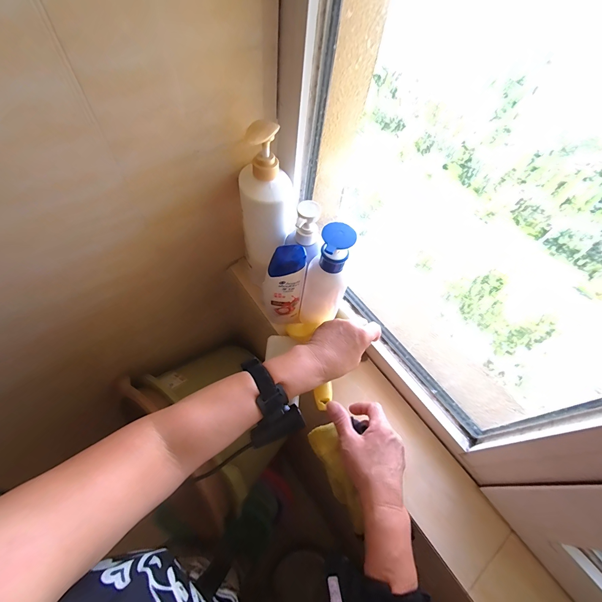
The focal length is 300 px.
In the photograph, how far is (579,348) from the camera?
460 millimetres

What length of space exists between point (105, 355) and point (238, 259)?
0.313m

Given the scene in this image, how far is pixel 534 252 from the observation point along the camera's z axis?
531 mm

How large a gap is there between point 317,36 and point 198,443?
453 mm

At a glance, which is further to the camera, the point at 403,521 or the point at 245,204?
the point at 245,204

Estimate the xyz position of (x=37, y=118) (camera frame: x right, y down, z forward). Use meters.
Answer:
(-0.243, -0.169, 0.275)

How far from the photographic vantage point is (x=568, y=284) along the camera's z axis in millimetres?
490

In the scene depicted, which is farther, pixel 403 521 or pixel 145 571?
pixel 403 521

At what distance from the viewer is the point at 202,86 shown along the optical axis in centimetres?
35.9

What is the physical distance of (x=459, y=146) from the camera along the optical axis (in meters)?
0.570

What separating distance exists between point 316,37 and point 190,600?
58.8 centimetres

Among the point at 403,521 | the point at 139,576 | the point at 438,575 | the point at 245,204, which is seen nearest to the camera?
the point at 139,576

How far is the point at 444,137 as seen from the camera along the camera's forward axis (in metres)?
0.574

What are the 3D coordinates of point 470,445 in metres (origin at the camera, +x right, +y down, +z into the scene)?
(0.239, 0.204, 0.420)

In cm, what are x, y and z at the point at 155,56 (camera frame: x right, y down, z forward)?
(-15.2, -25.5, 31.2)

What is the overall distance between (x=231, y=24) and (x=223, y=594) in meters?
0.699

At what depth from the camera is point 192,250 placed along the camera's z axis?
501 millimetres

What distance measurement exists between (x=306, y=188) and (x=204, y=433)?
15.11 inches

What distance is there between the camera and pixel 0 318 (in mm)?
385

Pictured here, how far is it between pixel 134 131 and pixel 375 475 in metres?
0.478

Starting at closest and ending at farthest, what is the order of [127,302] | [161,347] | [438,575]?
[127,302]
[161,347]
[438,575]

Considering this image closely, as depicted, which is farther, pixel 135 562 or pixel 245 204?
pixel 245 204

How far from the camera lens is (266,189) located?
1.313 ft
